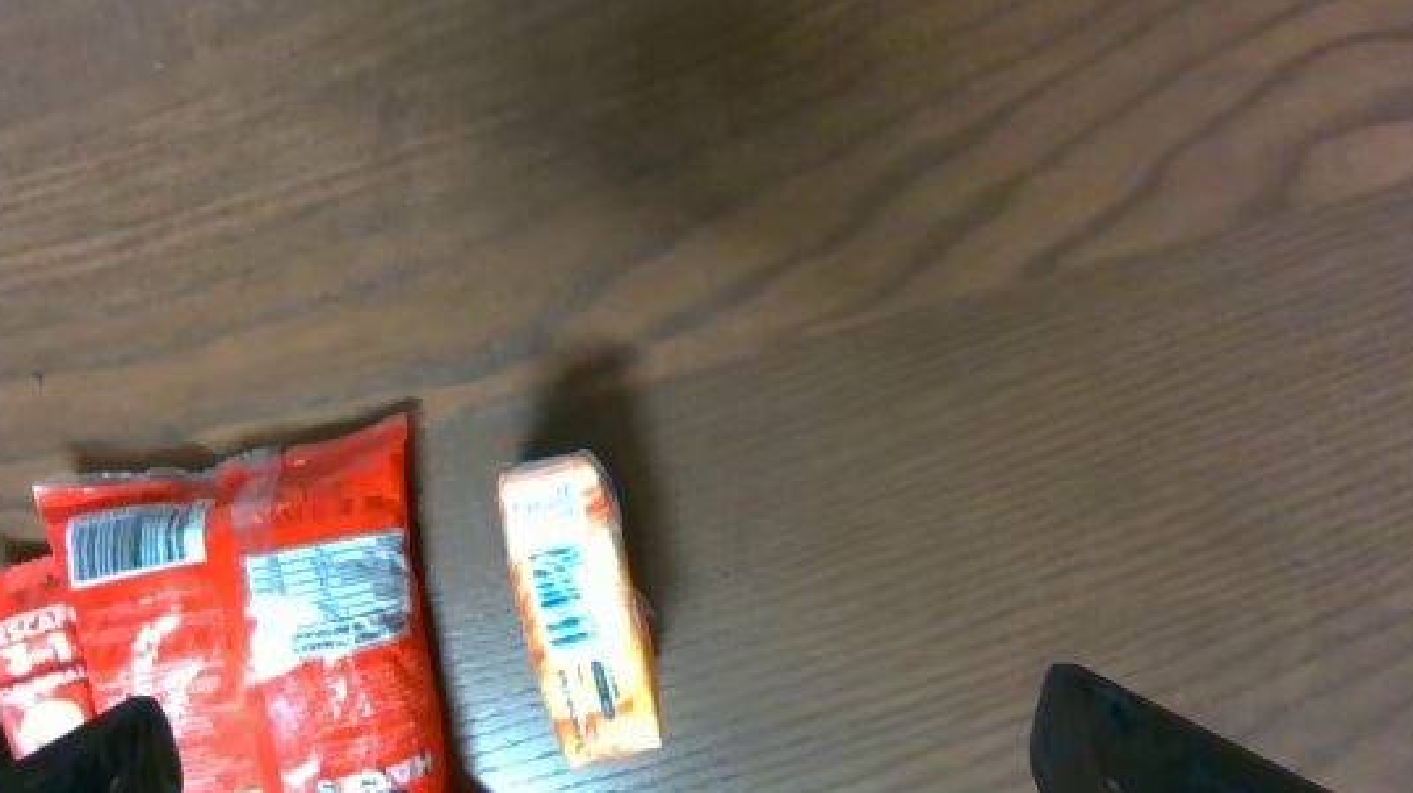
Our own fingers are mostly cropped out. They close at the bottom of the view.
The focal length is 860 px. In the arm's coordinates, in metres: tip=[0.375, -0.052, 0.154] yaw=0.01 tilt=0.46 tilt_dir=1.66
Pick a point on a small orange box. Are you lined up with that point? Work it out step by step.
Small orange box: at (576, 597)
Going straight down, the gripper lands at: (602, 602)
Error right in the image ≈ -0.006 m
Error up in the image ≈ 0.001 m
Image right, in the arm's axes = (cos(yaw), sin(yaw)) = (cos(0.01), sin(0.01)) = (1.000, 0.010)
Image up, in the arm's axes = (-sin(yaw), cos(yaw)) = (-0.010, 1.000)
Move = error right × image right + error up × image up = -0.006 × (1.000, 0.010) + 0.001 × (-0.010, 1.000) = (-0.006, 0.001) m
New position = tip + move = (0.375, -0.052) + (-0.006, 0.001) = (0.369, -0.051) m
Distance to move = √((-0.006)² + 0.001²) = 0.006 m
Lined up (within 0.02 m)? 0.006 < 0.02, so yes
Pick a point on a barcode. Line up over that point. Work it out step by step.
Barcode: at (127, 542)
Going straight down, the gripper lands at: (602, 602)
Error right in the image ≈ -0.133 m
Error up in the image ≈ 0.011 m
Image right, in the arm's axes = (cos(yaw), sin(yaw)) = (cos(0.01), sin(0.01)) = (1.000, 0.010)
Image up, in the arm's axes = (-sin(yaw), cos(yaw)) = (-0.010, 1.000)
Move = error right × image right + error up × image up = -0.133 × (1.000, 0.010) + 0.011 × (-0.010, 1.000) = (-0.133, 0.010) m
New position = tip + move = (0.375, -0.052) + (-0.133, 0.010) = (0.242, -0.042) m
Distance to move = √((-0.133)² + 0.010²) = 0.133 m
Already lined up (within 0.02 m)? 0.133 ≥ 0.02, so no
